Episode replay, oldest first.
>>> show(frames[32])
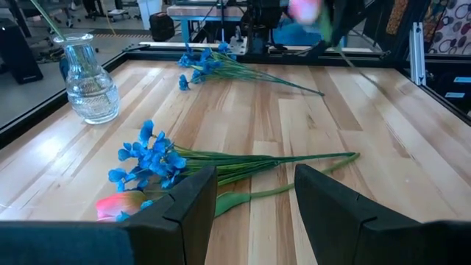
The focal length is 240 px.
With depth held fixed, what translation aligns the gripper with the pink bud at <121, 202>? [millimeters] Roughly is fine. The lateral and vertical move bringing the gripper in line with the pink bud at <121, 202> is 121 mm to the left and 84 mm down.
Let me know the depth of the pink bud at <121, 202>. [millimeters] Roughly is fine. Measured from the camera, the pink bud at <121, 202> is 228 mm away.
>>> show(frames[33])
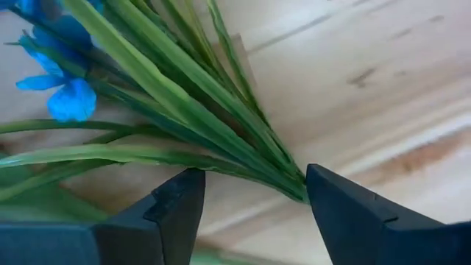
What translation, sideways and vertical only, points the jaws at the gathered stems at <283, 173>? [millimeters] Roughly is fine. Pointing the fingers straight at the gathered stems at <283, 173> calls for a shift of 11 mm to the right and 1 mm up.
